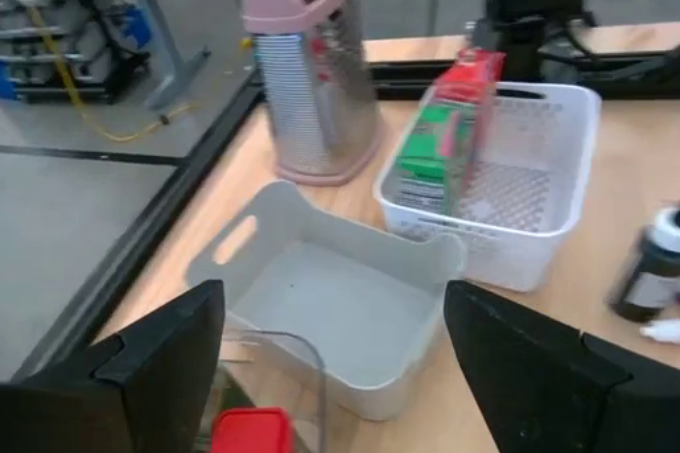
Q1. From the camera's view, does the dark bottle at (672, 244) add to the count of things on the gripper's left side?
(a) no
(b) yes
A1. (a)

Q2. If you stood in front of the camera facing into its lens, which hand would be on the side of the basket at (516, 217): left or right?
(a) right
(b) left
A2. (b)

